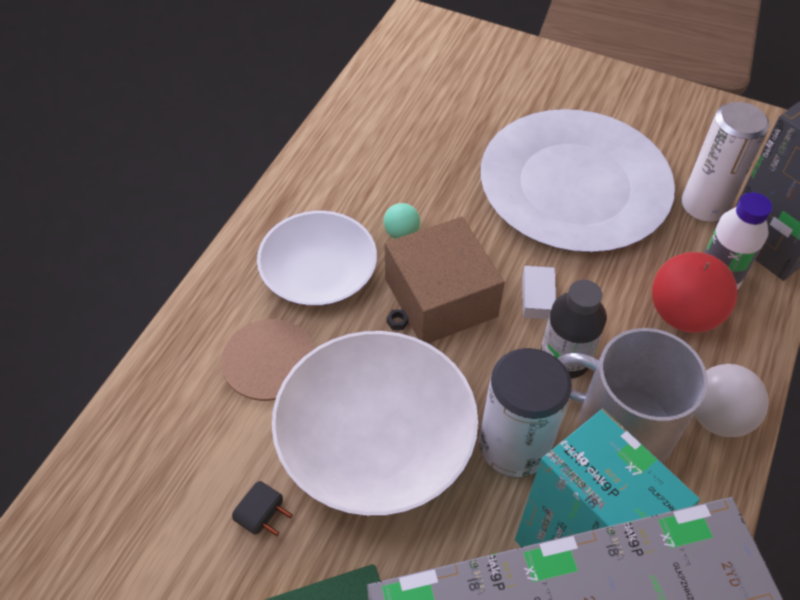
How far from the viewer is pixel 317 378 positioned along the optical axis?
32.01 inches

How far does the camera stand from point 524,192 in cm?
98.6

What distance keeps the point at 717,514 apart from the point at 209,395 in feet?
1.704

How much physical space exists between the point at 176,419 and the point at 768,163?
2.047 feet

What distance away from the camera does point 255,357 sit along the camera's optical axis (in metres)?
0.856

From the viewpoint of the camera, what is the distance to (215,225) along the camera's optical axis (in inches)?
83.88

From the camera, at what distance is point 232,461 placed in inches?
31.33

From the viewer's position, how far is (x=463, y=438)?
0.772m

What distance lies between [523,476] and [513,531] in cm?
5.1

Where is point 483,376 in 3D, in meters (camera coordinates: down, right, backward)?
(0.075, 0.082, -0.850)

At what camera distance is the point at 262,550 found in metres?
0.748

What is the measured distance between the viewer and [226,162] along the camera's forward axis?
2.254 metres

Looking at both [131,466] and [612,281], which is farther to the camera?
[612,281]

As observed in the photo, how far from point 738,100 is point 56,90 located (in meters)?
1.933

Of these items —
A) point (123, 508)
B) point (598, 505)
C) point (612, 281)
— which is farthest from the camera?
point (612, 281)

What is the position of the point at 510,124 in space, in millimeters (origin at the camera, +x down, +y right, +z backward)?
(-208, 131, -1033)

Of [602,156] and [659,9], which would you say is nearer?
[602,156]
